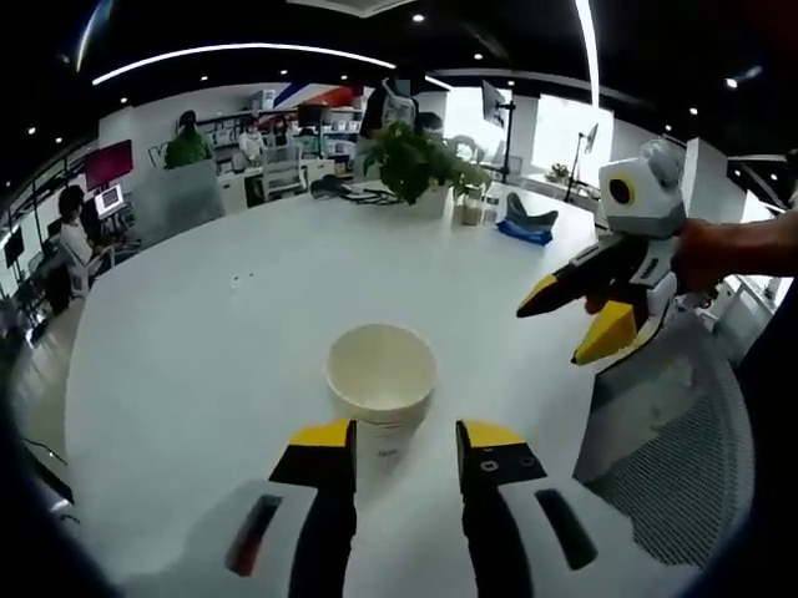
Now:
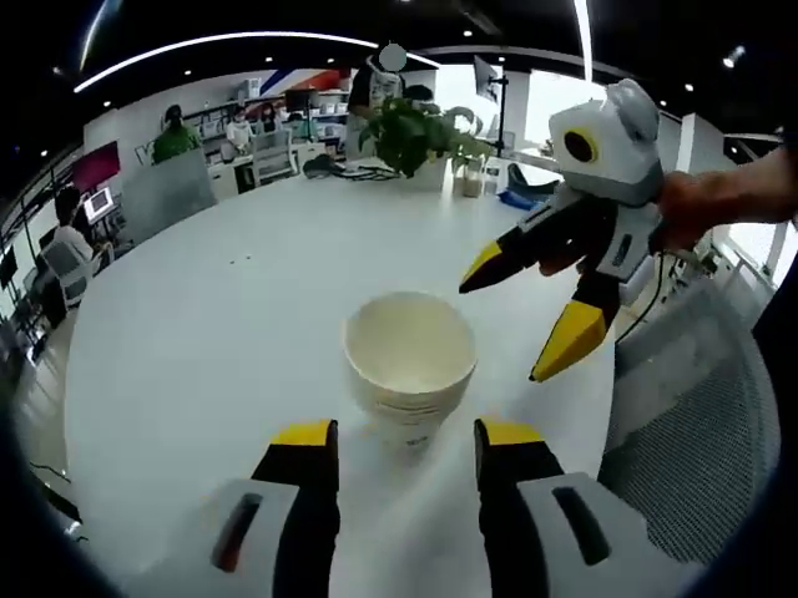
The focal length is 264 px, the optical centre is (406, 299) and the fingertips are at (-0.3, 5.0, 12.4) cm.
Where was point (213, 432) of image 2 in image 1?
[211, 439]
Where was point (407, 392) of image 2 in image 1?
[376, 409]
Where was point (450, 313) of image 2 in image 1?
[416, 343]
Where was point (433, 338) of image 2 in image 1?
[403, 364]
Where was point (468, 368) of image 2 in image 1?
[427, 389]
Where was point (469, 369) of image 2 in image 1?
[428, 391]
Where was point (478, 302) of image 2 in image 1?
[465, 329]
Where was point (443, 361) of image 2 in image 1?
[406, 384]
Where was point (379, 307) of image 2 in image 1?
[357, 337]
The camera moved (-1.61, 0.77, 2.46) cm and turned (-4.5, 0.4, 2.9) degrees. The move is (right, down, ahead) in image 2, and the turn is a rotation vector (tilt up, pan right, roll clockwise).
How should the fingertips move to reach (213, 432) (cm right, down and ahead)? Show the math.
Match in image 1: (211, 439)
Lens distortion: too large to triangulate
Depth by eye ≈ 18.0 cm
Right of the camera ≈ -18.7 cm
Down from the camera ≈ 13.0 cm
From the fingertips = (right, down, depth) − fingertips = (-18.7, 13.0, 18.0) − (-0.3, 5.0, 12.4) = (-18.4, 8.0, 5.6) cm
Would the fingertips close on that exact spot? no
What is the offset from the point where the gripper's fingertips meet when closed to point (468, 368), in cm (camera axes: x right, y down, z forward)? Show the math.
Match in image 1: (427, 389)
Lens distortion: small
Corrected for the turn = (427, 389) rotated by (4.5, -0.4, -2.9) degrees = (429, 365)
Shift in x = 429 − 468 = -39 px
Pixels from centre = 429 − 406 = 23 px
Depth = (focal length × move right − pixels from centre × move ahead) / shift = (264 × (-1.61) − 23 × 2.46) / (-39) = (-425.04 − 56.58) / (-39) = -481.62 / (-39) = 12.3 cm
Right of the camera ≈ 3.0 cm
Down from the camera ≈ 3.4 cm
From the fingertips = (right, down, depth) − fingertips = (3.0, 3.4, 12.3) − (-0.3, 5.0, 12.4) = (3.3, -1.6, -0.1) cm
Would the fingertips close on that exact spot? maybe
